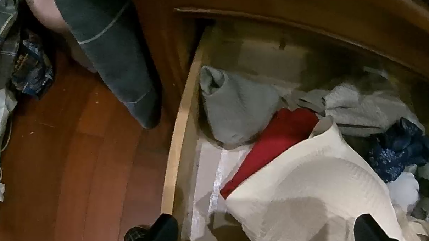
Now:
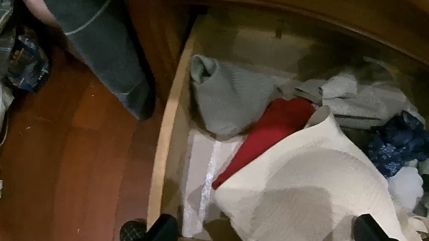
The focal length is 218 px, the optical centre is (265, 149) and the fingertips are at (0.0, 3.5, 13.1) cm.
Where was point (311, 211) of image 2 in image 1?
[316, 215]
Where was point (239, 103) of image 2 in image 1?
[246, 113]
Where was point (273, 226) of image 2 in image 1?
[281, 230]
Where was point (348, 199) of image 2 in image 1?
[351, 204]
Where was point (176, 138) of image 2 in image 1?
[186, 147]
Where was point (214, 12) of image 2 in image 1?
[221, 24]
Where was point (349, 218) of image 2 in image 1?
[351, 222]
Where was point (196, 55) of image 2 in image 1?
[205, 66]
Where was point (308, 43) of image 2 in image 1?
[310, 54]
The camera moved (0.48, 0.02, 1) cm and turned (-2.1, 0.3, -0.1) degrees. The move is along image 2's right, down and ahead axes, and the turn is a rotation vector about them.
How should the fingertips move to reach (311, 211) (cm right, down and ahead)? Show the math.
In image 1: (316, 215)
Lens distortion: small
Without the rotation = (316, 215) rotated by (2.1, -0.3, 0.1) degrees = (314, 206)
Parallax in y = 206 − 211 = -5 px, too small to triangulate
Estimated depth ≈ 12.1 cm
Right of the camera ≈ 2.7 cm
Down from the camera ≈ 3.6 cm
From the fingertips = (right, down, depth) − fingertips = (2.7, 3.6, 12.1) − (0.0, 3.5, 13.1) = (2.7, 0.1, -1.0) cm
Between the fingers? maybe
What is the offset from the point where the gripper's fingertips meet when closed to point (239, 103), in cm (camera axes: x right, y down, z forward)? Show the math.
In image 1: (246, 113)
Lens distortion: small
Without the rotation = (246, 113) rotated by (2.1, -0.3, 0.1) degrees = (245, 105)
Parallax in x = 245 − 239 = 6 px, too small to triangulate
Estimated depth ≈ 20.3 cm
Right of the camera = (x − centre x) × depth ÷ focal length = (239 − 265) × 20.3 ÷ 218 = -2.4 cm
Down from the camera = (y − centre y) × depth ÷ focal length = (103 − 149) × 20.3 ÷ 218 = -4.3 cm
From the fingertips = (right, down, depth) − fingertips = (-2.4, -4.3, 20.3) − (0.0, 3.5, 13.1) = (-2.4, -7.8, 7.2) cm
Between the fingers? no
